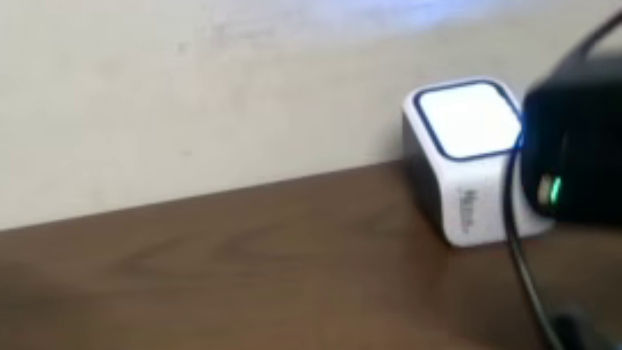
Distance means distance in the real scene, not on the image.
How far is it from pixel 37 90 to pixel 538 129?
449 millimetres

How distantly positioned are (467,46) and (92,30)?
325 mm

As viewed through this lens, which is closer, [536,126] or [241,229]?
[536,126]

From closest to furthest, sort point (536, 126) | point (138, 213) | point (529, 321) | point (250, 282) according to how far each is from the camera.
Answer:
point (536, 126)
point (529, 321)
point (250, 282)
point (138, 213)

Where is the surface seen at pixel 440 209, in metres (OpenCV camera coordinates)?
(0.093, 0.027, 0.588)

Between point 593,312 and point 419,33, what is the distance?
280 millimetres

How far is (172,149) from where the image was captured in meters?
0.671

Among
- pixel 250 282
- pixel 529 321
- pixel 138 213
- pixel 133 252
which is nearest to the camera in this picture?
pixel 529 321

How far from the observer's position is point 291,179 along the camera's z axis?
2.317 feet

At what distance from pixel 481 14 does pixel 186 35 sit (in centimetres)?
25.3

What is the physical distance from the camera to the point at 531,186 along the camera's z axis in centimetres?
31.9

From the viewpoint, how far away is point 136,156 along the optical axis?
66.6 centimetres

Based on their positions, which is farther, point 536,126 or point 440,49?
point 440,49

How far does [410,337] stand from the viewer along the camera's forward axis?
50.4 cm

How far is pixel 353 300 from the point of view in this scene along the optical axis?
54.2 cm

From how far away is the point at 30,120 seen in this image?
0.629m

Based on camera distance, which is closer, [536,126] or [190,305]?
[536,126]

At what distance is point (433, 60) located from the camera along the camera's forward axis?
0.692 meters

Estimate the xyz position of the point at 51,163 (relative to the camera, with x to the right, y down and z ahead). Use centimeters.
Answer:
(-23.6, -1.1, 65.0)

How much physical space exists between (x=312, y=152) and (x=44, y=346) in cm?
30.8

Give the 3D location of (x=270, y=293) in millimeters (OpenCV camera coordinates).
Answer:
(-31, 88, 553)

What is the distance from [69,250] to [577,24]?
1.585 feet

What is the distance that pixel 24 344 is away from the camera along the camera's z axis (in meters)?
0.512
